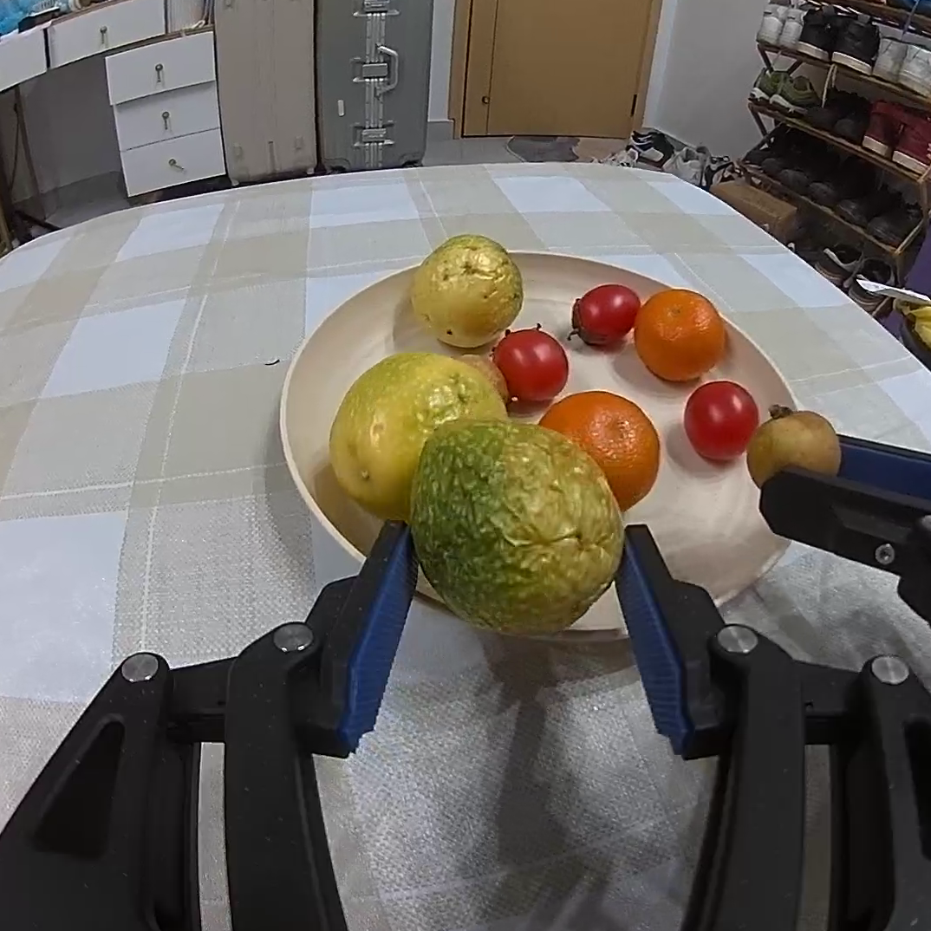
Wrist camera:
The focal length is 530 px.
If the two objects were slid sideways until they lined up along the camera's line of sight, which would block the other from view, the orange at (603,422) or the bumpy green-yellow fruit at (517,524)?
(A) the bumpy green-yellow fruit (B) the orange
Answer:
A
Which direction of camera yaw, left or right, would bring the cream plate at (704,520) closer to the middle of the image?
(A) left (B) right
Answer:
B
